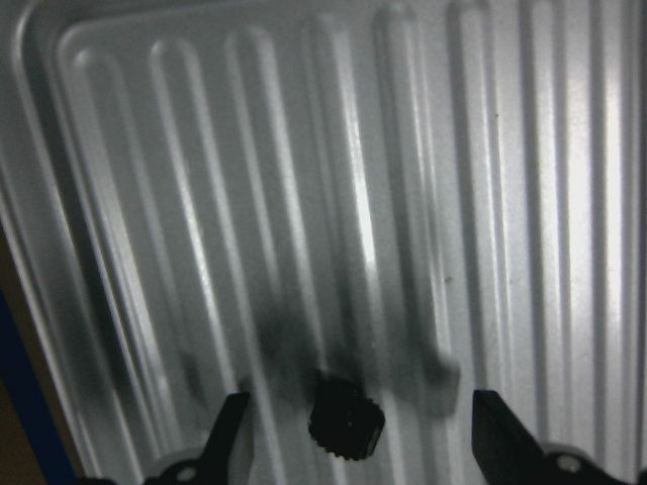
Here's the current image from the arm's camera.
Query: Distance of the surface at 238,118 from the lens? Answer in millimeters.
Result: about 134 mm
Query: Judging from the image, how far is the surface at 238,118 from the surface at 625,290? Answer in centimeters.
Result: about 13.8 cm
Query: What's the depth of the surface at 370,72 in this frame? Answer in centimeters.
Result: about 13.4 cm
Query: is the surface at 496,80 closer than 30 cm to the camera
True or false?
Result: true
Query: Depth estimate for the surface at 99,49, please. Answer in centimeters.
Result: about 12.7 cm
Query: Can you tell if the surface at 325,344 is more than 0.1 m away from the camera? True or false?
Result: true
